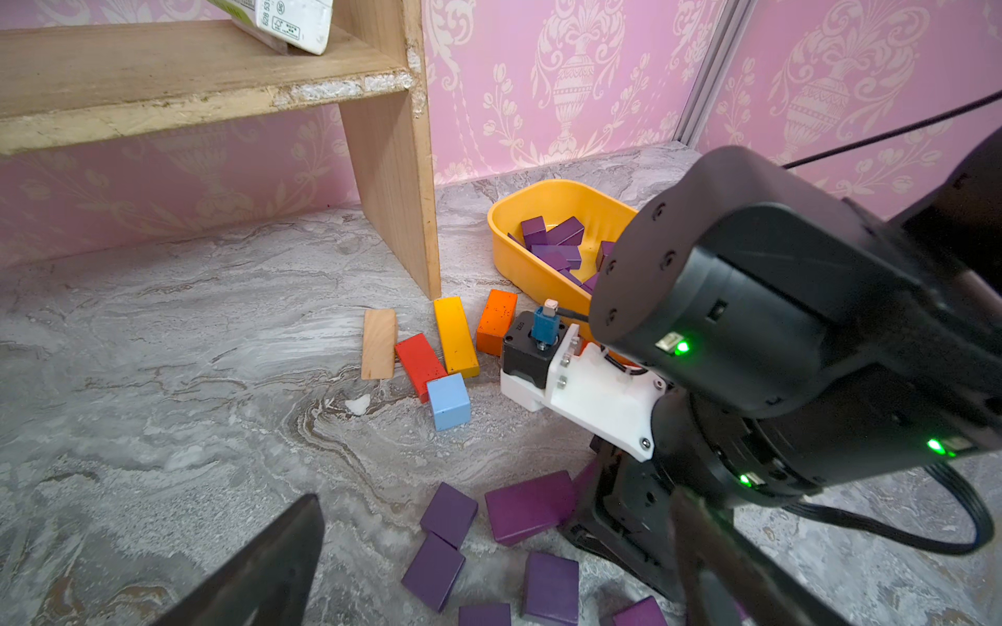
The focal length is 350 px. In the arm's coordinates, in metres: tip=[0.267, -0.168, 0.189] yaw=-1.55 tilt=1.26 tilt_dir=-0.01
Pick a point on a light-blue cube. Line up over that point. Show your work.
Light-blue cube: pixel (449, 400)
Going straight down, the gripper lands at: (476, 602)
Offset right in the image ≈ -0.026 m
Offset up in the image ≈ 0.122 m
Image right, in the arm's axes = (cos(yaw), sin(yaw)) = (cos(-1.55), sin(-1.55)) = (0.021, -1.000)
Image up, in the arm's axes = (-sin(yaw), cos(yaw)) = (1.000, 0.021)
Move = offset right · image right + offset up · image up = -0.026 · (0.021, -1.000) + 0.122 · (1.000, 0.021) = (0.121, 0.029) m
Goal = tip + move = (0.267, -0.168) + (0.121, 0.029) = (0.388, -0.139) m
Distance to move = √(0.121² + 0.029²) = 0.124 m
Lined up already (within 0.02 m)? 0.124 ≥ 0.02, so no
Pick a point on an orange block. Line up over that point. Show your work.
Orange block: pixel (496, 322)
Going straight down, the gripper lands at: (476, 602)
Offset right in the image ≈ 0.011 m
Offset up in the image ≈ 0.204 m
Image right, in the arm's axes = (cos(yaw), sin(yaw)) = (cos(-1.55), sin(-1.55)) = (0.021, -1.000)
Image up, in the arm's axes = (-sin(yaw), cos(yaw)) = (1.000, 0.021)
Move = offset right · image right + offset up · image up = 0.011 · (0.021, -1.000) + 0.204 · (1.000, 0.021) = (0.204, -0.007) m
Goal = tip + move = (0.267, -0.168) + (0.204, -0.007) = (0.471, -0.175) m
Distance to move = √(0.204² + (-0.007)²) = 0.204 m
Lined up already (within 0.02 m)? 0.204 ≥ 0.02, so no
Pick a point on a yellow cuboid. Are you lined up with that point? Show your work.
Yellow cuboid: pixel (455, 336)
Going straight down, the gripper lands at: (476, 602)
Offset right in the image ≈ -0.028 m
Offset up in the image ≈ 0.198 m
Image right, in the arm's axes = (cos(yaw), sin(yaw)) = (cos(-1.55), sin(-1.55)) = (0.021, -1.000)
Image up, in the arm's axes = (-sin(yaw), cos(yaw)) = (1.000, 0.021)
Move = offset right · image right + offset up · image up = -0.028 · (0.021, -1.000) + 0.198 · (1.000, 0.021) = (0.197, 0.032) m
Goal = tip + move = (0.267, -0.168) + (0.197, 0.032) = (0.464, -0.136) m
Distance to move = √(0.197² + 0.032²) = 0.200 m
Lined up (within 0.02 m)? 0.200 ≥ 0.02, so no
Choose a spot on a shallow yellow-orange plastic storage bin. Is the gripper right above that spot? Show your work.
Shallow yellow-orange plastic storage bin: pixel (521, 260)
Going straight down, the gripper lands at: (476, 602)
Offset right in the image ≈ 0.036 m
Offset up in the image ≈ 0.266 m
Image right, in the arm's axes = (cos(yaw), sin(yaw)) = (cos(-1.55), sin(-1.55)) = (0.021, -1.000)
Image up, in the arm's axes = (-sin(yaw), cos(yaw)) = (1.000, 0.021)
Move = offset right · image right + offset up · image up = 0.036 · (0.021, -1.000) + 0.266 · (1.000, 0.021) = (0.267, -0.030) m
Goal = tip + move = (0.267, -0.168) + (0.267, -0.030) = (0.534, -0.198) m
Distance to move = √(0.267² + (-0.030)²) = 0.269 m
Lined up (within 0.02 m)? 0.269 ≥ 0.02, so no
